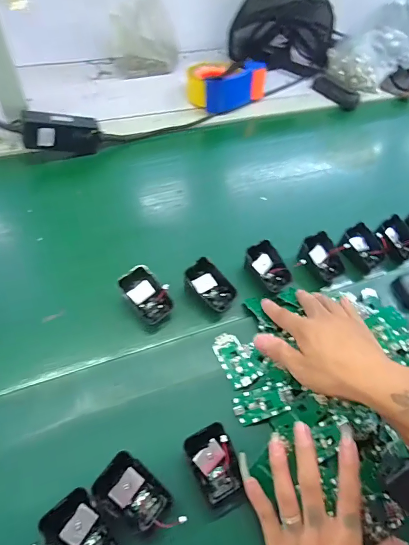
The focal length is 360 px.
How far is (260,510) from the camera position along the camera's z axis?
32.6 cm

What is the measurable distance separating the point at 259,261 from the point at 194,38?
0.969m

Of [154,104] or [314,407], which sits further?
[154,104]

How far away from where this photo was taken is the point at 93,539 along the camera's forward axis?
0.313m

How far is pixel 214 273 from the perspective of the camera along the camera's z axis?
467 mm

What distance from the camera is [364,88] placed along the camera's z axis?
81.5 centimetres

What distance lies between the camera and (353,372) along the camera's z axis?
32.9cm

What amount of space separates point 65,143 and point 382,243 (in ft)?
1.717

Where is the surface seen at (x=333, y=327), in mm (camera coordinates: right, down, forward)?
(135, 57, 371)

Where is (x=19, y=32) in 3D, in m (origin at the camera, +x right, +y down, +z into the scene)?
(-0.475, -0.617, 0.914)

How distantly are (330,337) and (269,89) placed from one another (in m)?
0.664

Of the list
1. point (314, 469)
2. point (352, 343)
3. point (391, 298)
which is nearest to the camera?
point (314, 469)

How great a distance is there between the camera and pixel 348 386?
327mm

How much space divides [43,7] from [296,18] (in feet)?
2.076

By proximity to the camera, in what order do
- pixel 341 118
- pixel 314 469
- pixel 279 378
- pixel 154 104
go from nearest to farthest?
pixel 314 469 → pixel 279 378 → pixel 154 104 → pixel 341 118

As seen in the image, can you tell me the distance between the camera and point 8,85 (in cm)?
52.9

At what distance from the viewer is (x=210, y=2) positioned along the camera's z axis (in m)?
1.111

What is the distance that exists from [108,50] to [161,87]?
15.27 inches

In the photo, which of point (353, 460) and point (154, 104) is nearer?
point (353, 460)

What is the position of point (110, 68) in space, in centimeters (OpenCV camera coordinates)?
(-20.7, -44.9, 78.0)

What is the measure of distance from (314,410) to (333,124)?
0.732 m

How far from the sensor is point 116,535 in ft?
1.012

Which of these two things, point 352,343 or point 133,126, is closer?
point 352,343
